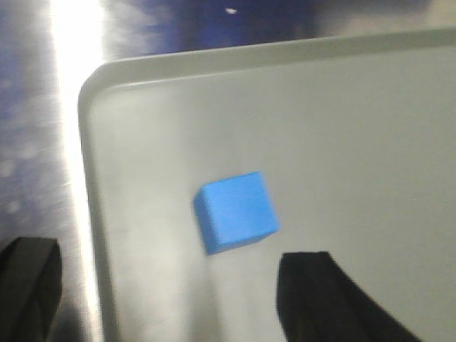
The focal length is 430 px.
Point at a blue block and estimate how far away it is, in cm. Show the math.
Pixel: (236, 215)
Endpoints: (199, 221), (270, 202)
Size in pixels = √((270 − 199)² + (221 − 202)²) = 73 px
True size ≈ 4.2 cm
Depth = focal length × true size / size in pixels = 430 × 4.2 / 73 = 24.7 cm
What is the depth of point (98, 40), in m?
0.30
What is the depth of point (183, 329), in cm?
24.7
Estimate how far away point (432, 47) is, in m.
0.35
